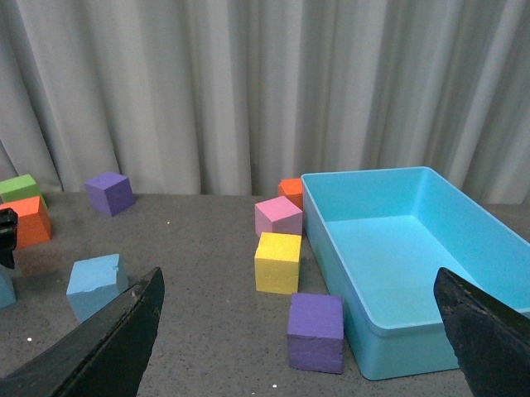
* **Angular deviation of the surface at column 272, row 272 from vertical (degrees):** 1°
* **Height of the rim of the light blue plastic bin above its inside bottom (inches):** 3.8 inches
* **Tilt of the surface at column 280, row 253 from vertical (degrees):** 87°
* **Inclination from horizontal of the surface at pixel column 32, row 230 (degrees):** 87°
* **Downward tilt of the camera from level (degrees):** 30°
